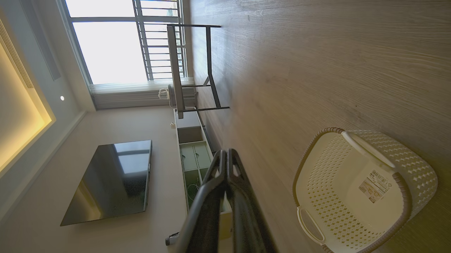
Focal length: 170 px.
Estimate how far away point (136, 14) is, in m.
3.213
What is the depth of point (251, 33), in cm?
107.4
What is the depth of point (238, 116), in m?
1.439
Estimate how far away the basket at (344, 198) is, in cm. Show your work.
Real span ≈ 31.6 cm
Endpoints: (310, 237), (396, 141)
Span in pixels = √((396 − 310)² + (237 − 141)²) = 129 px
Distance from the camera = focal length × real span ÷ span in pixels = 170 × 31.6 ÷ 129 = 41.6 cm
